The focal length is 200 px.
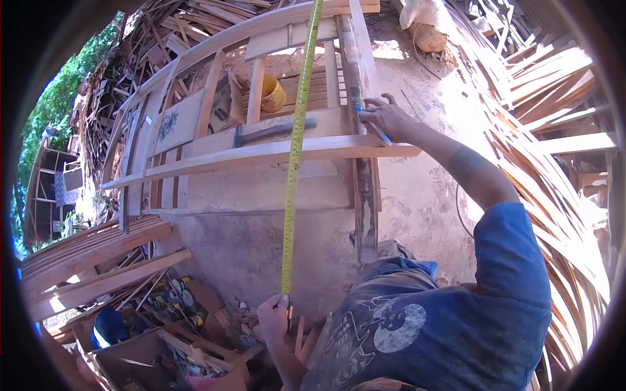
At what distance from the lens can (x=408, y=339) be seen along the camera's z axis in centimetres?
16.1

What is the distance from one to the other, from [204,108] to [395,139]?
2.981ft

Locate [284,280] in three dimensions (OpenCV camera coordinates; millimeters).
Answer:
(-79, 184, 436)

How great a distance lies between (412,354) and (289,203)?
32.4 centimetres

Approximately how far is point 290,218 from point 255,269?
128.0 cm

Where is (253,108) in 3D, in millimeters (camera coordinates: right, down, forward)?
(-268, -383, 727)

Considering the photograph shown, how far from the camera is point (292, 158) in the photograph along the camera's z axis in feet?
1.202

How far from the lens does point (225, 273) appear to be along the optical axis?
1.542m

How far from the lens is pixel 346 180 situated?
594mm

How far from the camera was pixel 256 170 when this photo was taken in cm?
68.3

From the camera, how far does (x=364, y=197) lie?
1.816ft

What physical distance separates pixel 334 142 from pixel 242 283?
144.7cm

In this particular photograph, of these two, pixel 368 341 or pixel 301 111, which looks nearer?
pixel 368 341

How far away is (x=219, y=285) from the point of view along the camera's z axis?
1541 mm

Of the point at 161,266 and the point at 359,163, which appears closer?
the point at 359,163

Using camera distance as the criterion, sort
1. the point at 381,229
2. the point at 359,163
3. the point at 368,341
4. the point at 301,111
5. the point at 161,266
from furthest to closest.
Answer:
the point at 161,266, the point at 381,229, the point at 359,163, the point at 301,111, the point at 368,341

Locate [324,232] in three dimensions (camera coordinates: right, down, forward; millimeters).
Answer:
(34, 193, 1261)

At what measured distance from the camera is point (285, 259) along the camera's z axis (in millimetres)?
417

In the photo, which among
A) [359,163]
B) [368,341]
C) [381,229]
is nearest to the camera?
[368,341]

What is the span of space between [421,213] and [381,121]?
1.088 m

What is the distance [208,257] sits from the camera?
1.615 metres

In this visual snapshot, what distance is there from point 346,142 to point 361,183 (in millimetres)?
127
